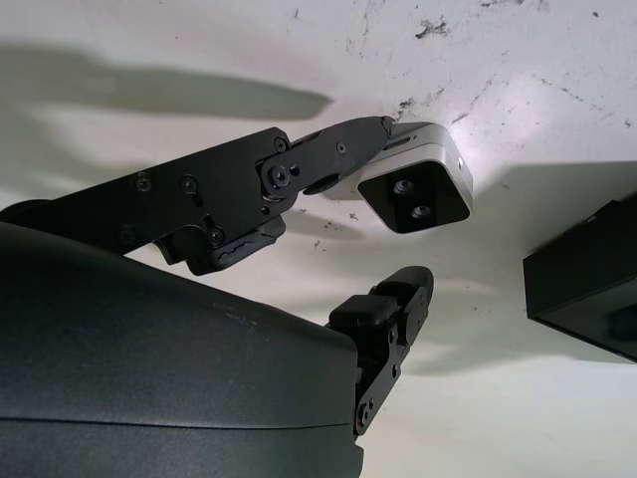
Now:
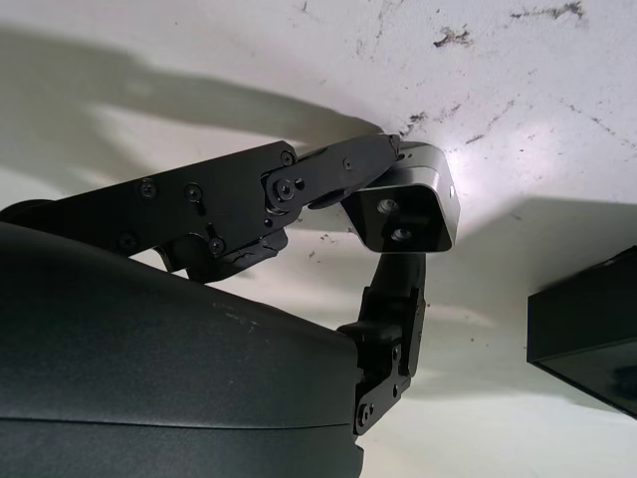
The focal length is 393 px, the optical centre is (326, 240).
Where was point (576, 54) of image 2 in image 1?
[542, 33]
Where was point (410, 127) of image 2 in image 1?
[400, 114]
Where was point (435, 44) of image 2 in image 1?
[417, 36]
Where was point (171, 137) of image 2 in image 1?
[176, 146]
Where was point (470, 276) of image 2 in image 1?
[467, 247]
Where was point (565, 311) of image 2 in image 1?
[557, 267]
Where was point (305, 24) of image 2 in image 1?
[297, 29]
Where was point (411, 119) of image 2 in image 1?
[401, 105]
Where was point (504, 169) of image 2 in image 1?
[488, 143]
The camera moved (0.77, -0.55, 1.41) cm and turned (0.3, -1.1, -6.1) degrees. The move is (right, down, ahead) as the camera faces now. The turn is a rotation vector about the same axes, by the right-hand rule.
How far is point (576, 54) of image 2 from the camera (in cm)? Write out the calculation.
In image 1: (542, 33)
Lens distortion: small
Corrected for the turn = (542, 33) rotated by (-0.3, 1.1, 6.1) degrees = (572, 58)
Shift in x = 572 - 576 = -4 px, too small to triangulate
Estimated depth ≈ 11.2 cm
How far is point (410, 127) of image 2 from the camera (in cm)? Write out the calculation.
In image 1: (400, 114)
Lens distortion: small
Corrected for the turn = (400, 114) rotated by (-0.3, 1.1, 6.1) degrees = (421, 125)
Shift in x = 421 - 410 = 11 px
Pixels from centre = 421 - 326 = 95 px
Depth = (focal length * move right - pixels from centre * move ahead) / shift = (393 * 0.77 - 95 * 1.41) / 11 = (302.61 - 133.95) / 11 = 168.66 / 11 = 15.3 cm
